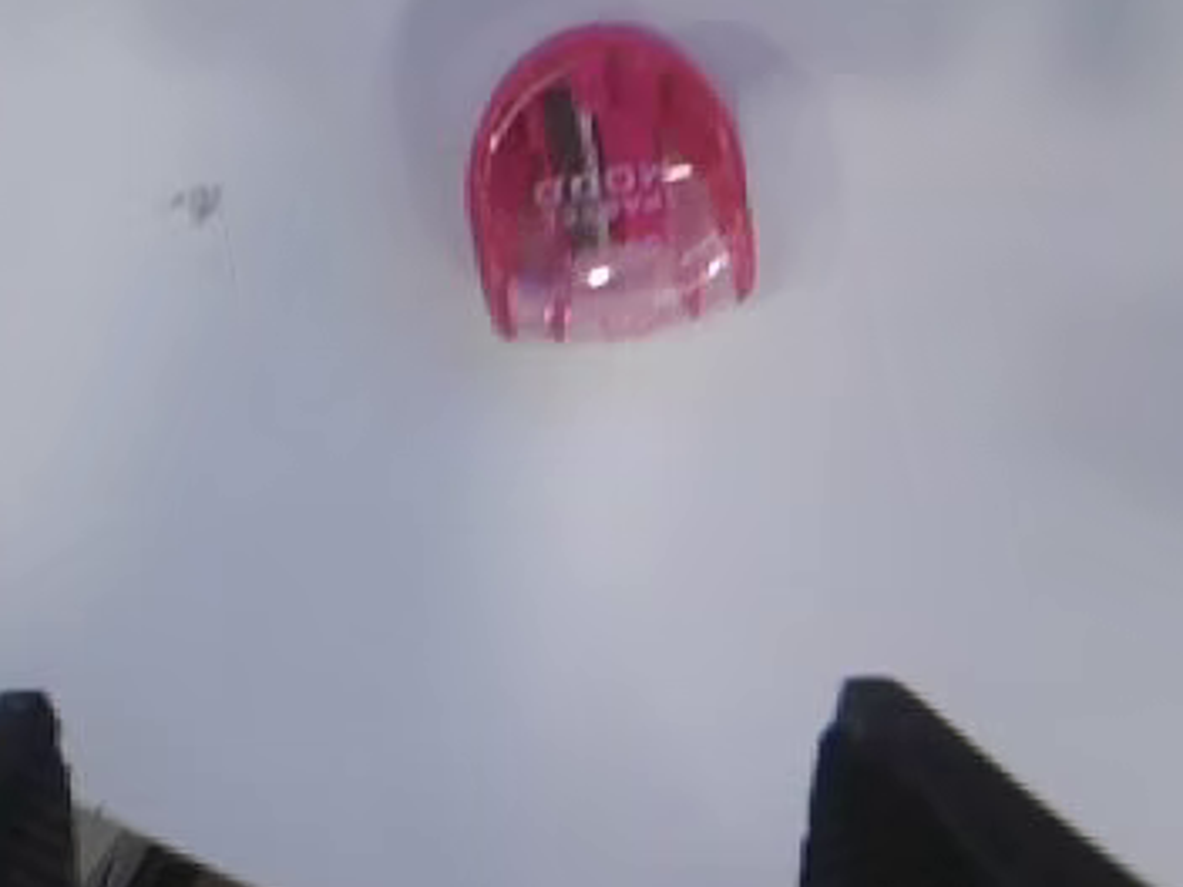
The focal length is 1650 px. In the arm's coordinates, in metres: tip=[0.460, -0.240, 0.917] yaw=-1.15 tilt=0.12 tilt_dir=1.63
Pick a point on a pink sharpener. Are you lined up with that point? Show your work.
Pink sharpener: pixel (606, 186)
Going straight down, the gripper lands at: (503, 284)
Error right in the image: about 0.013 m
Error up in the image: about 0.013 m
Image right, in the arm's axes = (cos(yaw), sin(yaw)) = (cos(-1.15), sin(-1.15)) = (0.408, -0.913)
Image up, in the arm's axes = (-sin(yaw), cos(yaw)) = (0.913, 0.408)
Move = error right * image right + error up * image up = 0.013 * (0.408, -0.913) + 0.013 * (0.913, 0.408) = (0.017, -0.007) m
New position = tip + move = (0.460, -0.240) + (0.017, -0.007) = (0.477, -0.247) m
Length of the move = sqrt(0.017^2 + (-0.007)^2) = 0.018 m
Lined up (within 0.02 m)? 0.018 < 0.02, so yes
